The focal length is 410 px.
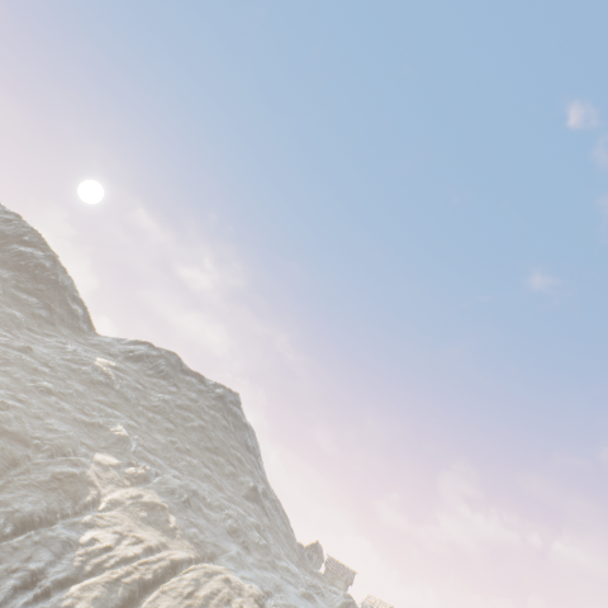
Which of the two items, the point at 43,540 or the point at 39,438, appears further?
the point at 39,438

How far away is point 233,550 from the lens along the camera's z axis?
188 ft

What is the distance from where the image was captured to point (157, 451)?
73185 millimetres

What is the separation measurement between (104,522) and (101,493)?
644cm

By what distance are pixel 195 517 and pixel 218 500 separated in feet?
47.3

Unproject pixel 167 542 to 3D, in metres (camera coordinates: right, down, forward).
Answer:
(-15.61, 26.99, 46.86)

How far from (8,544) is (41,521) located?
5.34 meters

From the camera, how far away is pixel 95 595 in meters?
32.3

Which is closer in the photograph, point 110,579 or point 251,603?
point 110,579

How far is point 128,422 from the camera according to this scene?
74.6 m

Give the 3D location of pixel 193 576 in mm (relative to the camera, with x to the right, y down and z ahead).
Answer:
(-11097, 26875, 41049)

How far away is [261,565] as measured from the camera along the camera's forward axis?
60.0m

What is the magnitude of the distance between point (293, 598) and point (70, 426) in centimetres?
3824

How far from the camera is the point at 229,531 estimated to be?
6322 cm

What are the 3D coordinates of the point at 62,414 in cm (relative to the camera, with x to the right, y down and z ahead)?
(-3551, 1614, 5907)

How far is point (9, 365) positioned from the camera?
199 ft

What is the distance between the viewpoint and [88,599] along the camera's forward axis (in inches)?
1245

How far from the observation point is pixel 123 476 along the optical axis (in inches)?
2175

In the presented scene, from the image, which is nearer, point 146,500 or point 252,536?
point 146,500

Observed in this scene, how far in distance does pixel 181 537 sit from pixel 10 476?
20.8 meters

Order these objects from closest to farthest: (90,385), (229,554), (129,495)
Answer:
(129,495) < (229,554) < (90,385)

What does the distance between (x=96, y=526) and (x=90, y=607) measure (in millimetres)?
10872

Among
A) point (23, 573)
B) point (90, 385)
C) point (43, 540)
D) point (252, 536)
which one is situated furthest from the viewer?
point (90, 385)
